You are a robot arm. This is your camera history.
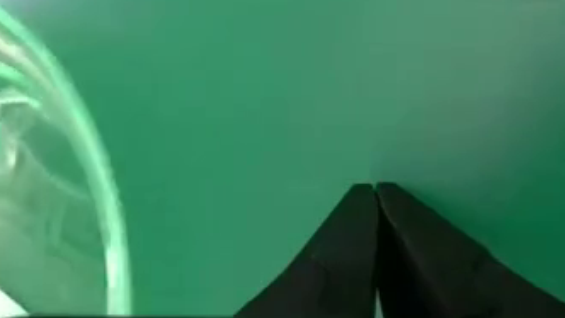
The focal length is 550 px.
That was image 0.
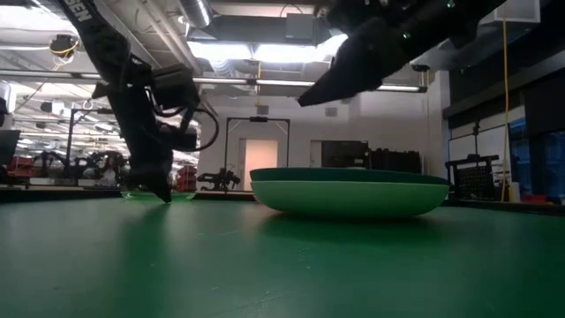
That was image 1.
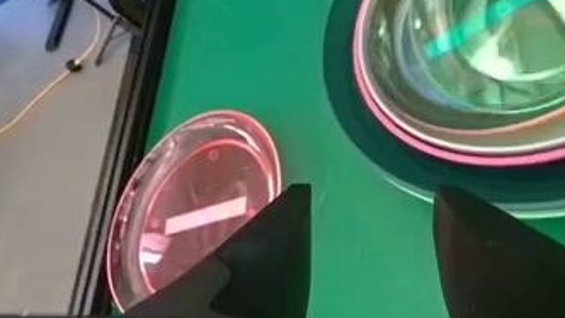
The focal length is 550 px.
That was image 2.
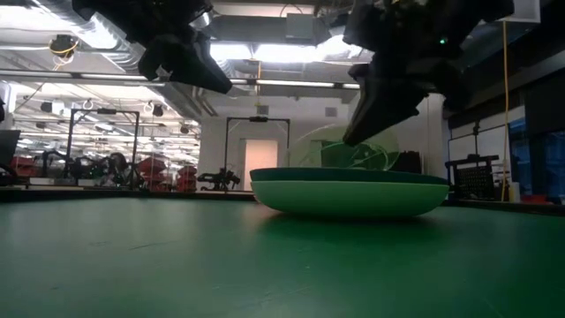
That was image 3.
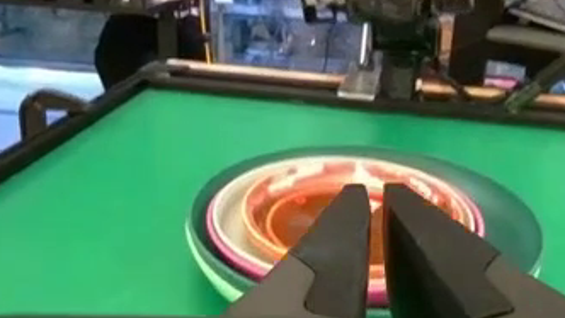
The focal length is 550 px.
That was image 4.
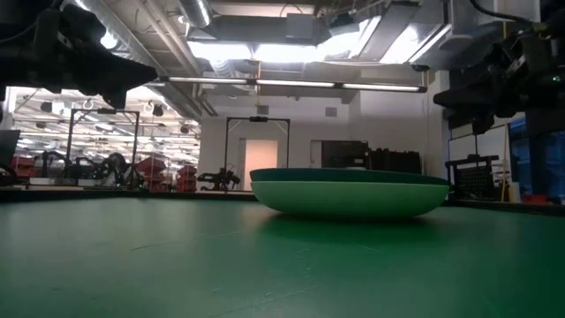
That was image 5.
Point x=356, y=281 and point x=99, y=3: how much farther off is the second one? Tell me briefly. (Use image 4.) 1975 millimeters.
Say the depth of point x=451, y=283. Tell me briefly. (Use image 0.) Roughly 67 millimeters.
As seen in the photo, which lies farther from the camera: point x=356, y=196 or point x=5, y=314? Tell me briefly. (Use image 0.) Looks like point x=5, y=314.
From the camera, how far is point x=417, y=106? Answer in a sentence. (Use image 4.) I'd estimate 725 millimeters.
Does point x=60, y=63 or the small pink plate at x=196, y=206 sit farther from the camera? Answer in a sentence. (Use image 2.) It's point x=60, y=63.
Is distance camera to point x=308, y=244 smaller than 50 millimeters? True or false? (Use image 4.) False
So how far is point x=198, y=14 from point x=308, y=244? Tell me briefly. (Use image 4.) About 2444 millimeters.
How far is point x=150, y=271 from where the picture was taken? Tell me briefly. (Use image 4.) Looks like 404 millimeters.
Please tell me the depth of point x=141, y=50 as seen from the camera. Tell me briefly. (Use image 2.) 520 millimeters from the camera.
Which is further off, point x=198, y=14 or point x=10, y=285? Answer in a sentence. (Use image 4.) Point x=198, y=14 is the farther one.
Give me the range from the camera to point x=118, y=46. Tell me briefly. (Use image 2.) Looks like 2486 millimeters.
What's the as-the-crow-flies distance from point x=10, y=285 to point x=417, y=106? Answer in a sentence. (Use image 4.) The distance is about 519 millimeters.
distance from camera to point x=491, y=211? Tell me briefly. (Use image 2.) Depth: 90 millimeters.
